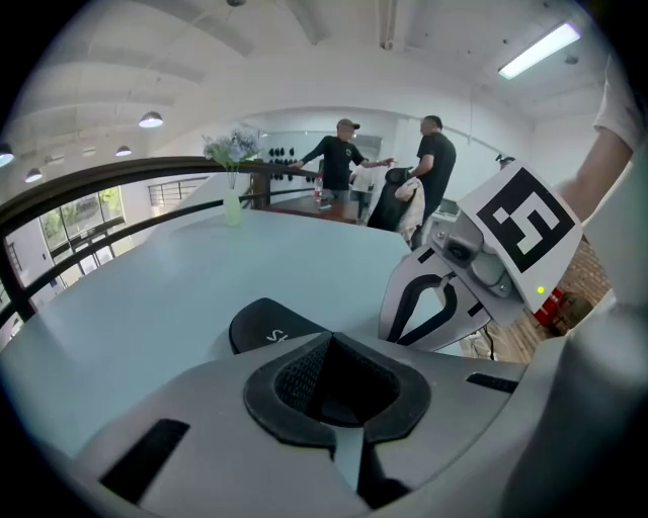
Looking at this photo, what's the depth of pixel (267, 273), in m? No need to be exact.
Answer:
I'd estimate 0.27 m.
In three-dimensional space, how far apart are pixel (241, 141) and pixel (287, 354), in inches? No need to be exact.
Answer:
Close to 19 in.
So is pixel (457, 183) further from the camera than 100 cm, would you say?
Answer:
yes
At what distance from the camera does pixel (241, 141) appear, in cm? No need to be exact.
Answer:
Roughly 31 cm.
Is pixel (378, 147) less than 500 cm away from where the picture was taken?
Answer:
yes
